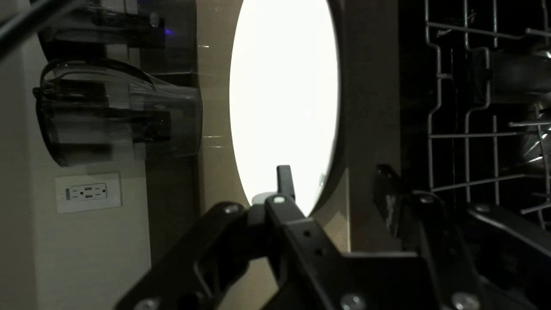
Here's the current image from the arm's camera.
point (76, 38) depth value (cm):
55.8
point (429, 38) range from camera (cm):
32.1
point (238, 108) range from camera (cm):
33.0
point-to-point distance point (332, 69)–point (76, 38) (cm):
56.4
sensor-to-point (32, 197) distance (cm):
65.2
